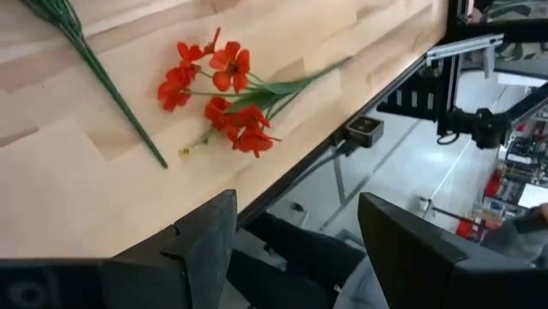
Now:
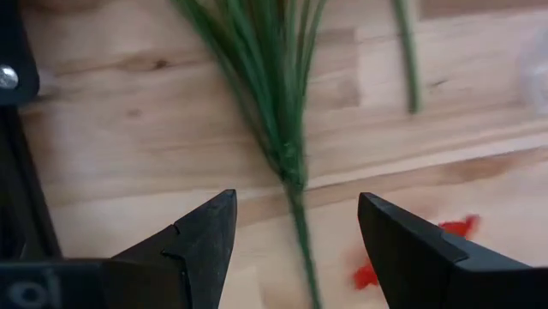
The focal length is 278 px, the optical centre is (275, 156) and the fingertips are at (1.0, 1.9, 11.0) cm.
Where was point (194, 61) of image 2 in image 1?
out of view
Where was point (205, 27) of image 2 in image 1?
out of view
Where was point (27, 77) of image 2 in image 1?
out of view
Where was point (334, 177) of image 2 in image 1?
[109, 21]
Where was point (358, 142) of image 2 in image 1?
out of view
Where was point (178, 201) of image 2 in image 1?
out of view
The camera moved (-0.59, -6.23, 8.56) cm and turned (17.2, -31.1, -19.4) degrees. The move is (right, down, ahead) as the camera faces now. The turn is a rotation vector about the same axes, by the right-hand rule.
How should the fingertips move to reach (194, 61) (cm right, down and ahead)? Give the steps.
In image 1: out of view, so can't triangulate
Depth ≈ 15.3 cm
Right of the camera = (x - centre x) * depth / focal length = (194 - 275) * 15.3 / 278 = -4.5 cm
Down from the camera = (y - centre y) * depth / focal length = (61 - 156) * 15.3 / 278 = -5.2 cm
From the fingertips = (right, down, depth) - fingertips = (-4.5, -5.2, 15.3) - (1.0, 1.9, 11.0) = (-5.5, -7.1, 4.3) cm
If I closed now, would that point be between the fingertips? no
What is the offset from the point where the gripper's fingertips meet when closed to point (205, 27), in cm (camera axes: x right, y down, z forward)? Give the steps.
In image 1: out of view, so can't triangulate
Depth ≈ 14.9 cm
Right of the camera = (x - centre x) * depth / focal length = (205 - 275) * 14.9 / 278 = -3.8 cm
Down from the camera = (y - centre y) * depth / focal length = (27 - 156) * 14.9 / 278 = -6.9 cm
From the fingertips = (right, down, depth) - fingertips = (-3.8, -6.9, 14.9) - (1.0, 1.9, 11.0) = (-4.8, -8.8, 3.9) cm
If I closed now, would that point be between the fingertips? no
